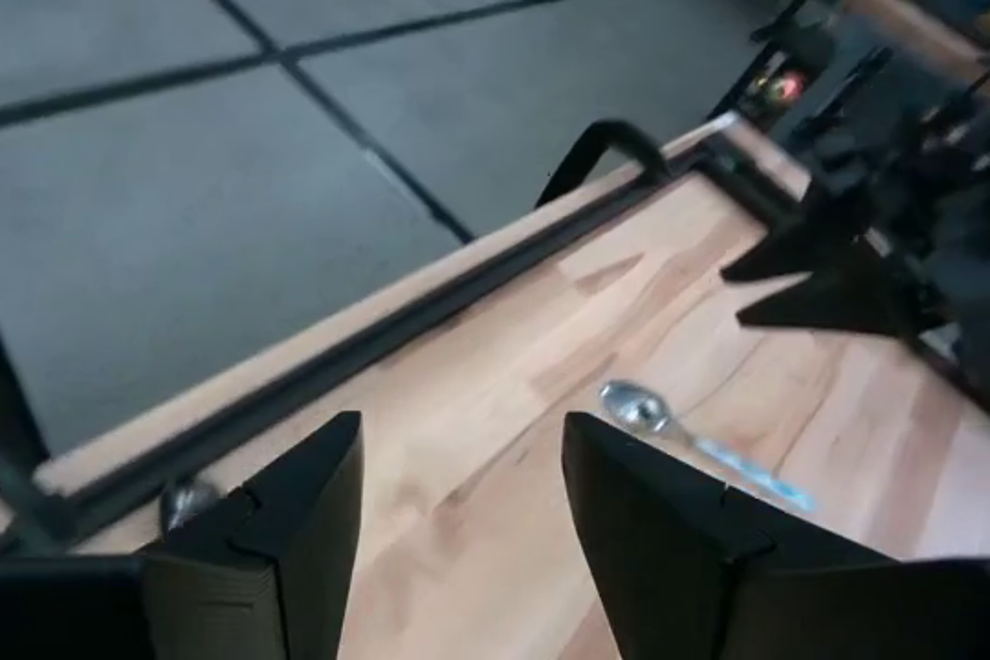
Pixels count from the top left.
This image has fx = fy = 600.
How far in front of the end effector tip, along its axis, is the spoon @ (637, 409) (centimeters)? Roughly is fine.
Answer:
Only counting the approach direction, the spoon @ (637, 409) is forward of the fingertip plane by 30cm.
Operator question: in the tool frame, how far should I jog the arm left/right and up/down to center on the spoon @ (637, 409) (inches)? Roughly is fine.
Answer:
The sideways and vertical offset from the gripper's axis to the spoon @ (637, 409) is 6in to the right and 6in down.
